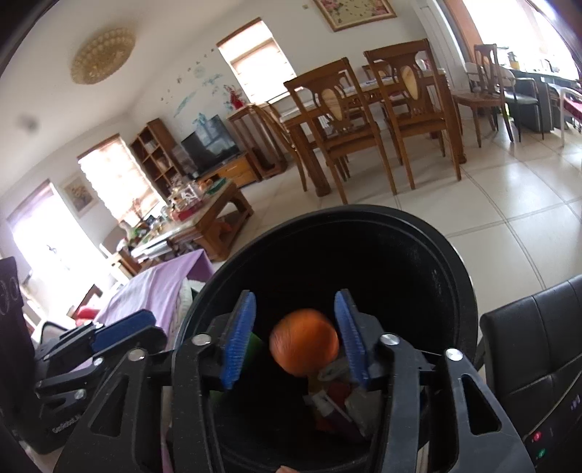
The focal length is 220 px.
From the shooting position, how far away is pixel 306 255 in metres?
0.279

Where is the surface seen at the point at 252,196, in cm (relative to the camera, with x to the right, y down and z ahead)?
(-51.0, -63.1, 294.3)

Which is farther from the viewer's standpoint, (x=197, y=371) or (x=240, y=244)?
(x=240, y=244)

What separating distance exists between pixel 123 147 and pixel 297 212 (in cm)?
406.1

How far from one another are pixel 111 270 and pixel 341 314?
4018 mm

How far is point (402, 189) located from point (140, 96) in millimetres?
4863

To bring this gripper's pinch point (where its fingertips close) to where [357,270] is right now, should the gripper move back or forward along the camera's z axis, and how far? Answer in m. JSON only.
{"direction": "forward", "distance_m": 0.132}

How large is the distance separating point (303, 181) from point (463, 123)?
7.238ft

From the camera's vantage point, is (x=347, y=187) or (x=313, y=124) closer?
(x=313, y=124)

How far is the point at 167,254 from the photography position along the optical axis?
7.425 ft

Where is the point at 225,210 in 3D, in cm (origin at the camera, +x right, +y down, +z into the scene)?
(-76.2, -38.8, 252.3)

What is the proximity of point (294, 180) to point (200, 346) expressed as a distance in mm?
2699

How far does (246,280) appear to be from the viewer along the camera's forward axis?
28.0 centimetres

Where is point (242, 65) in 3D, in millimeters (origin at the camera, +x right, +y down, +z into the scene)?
(-757, -2760, 2642)

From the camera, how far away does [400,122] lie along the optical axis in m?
1.260

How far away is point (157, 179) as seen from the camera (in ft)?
12.798

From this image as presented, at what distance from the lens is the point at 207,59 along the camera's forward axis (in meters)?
2.559

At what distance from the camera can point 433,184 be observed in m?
1.400

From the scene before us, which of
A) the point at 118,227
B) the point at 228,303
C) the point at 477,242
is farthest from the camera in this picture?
the point at 118,227

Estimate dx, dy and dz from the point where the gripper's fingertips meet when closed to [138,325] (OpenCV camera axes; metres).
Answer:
(-0.120, 0.028, 0.009)

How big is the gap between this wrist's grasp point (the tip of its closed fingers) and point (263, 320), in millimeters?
179

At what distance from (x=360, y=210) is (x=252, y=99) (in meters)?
3.636

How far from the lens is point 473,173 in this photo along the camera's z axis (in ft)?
4.104

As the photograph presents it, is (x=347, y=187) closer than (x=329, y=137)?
No

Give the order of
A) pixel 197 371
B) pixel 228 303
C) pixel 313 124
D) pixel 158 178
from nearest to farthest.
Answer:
pixel 197 371
pixel 228 303
pixel 313 124
pixel 158 178

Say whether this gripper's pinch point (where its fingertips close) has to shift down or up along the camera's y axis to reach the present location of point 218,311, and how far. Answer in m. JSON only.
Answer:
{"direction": "down", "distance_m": 0.045}

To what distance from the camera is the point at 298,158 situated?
6.701ft
